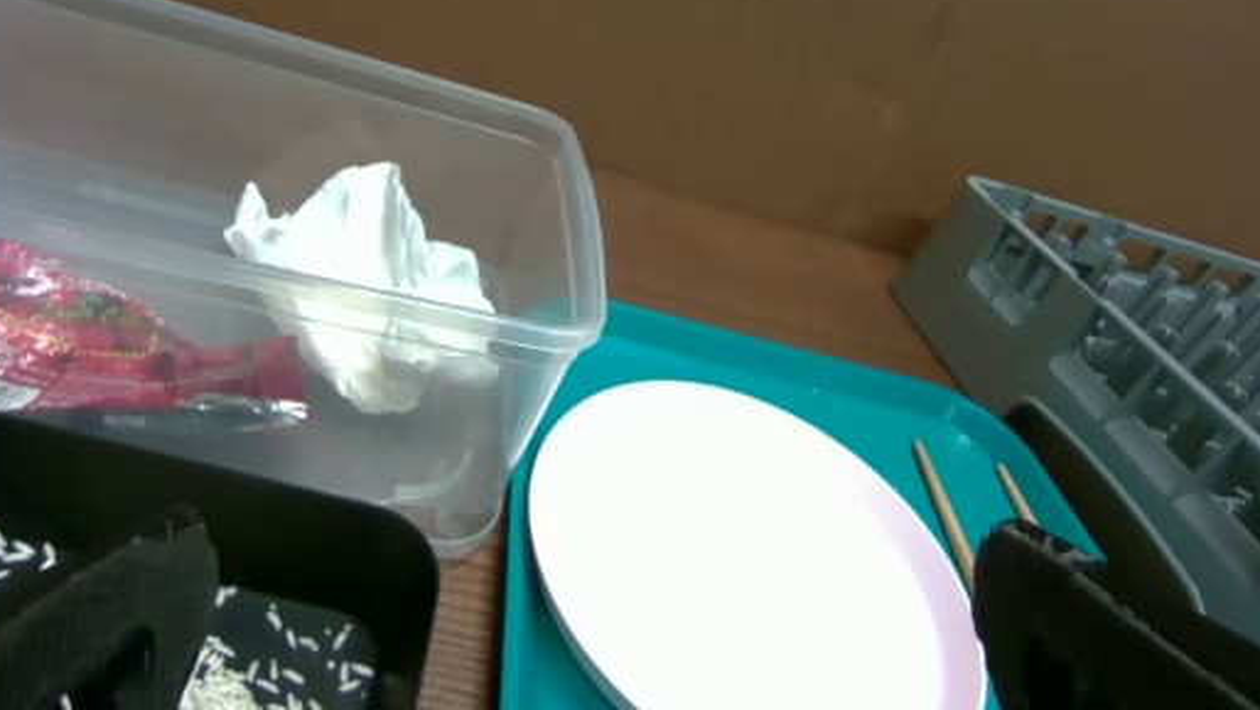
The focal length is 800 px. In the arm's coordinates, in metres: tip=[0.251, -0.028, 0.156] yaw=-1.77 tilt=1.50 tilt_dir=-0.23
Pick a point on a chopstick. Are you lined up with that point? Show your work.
Chopstick: pixel (922, 453)
Where the gripper would land, going straight down: below the picture
Gap right in the picture ~ 0.246 m
Gap up in the picture ~ 0.262 m
Picture right, in the arm's axes = (cos(yaw), sin(yaw)) = (cos(-1.77), sin(-1.77)) = (-0.198, -0.980)
Picture up, in the arm's axes = (-sin(yaw), cos(yaw)) = (0.980, -0.198)
Move = gap right * picture right + gap up * picture up = 0.246 * (-0.198, -0.980) + 0.262 * (0.980, -0.198) = (0.208, -0.293) m
Goal = tip + move = (0.251, -0.028) + (0.208, -0.293) = (0.459, -0.321) m
Length of the move = sqrt(0.208**2 + (-0.293)**2) = 0.359 m
Lined up (within 0.02 m)? 0.359 >= 0.02, so no
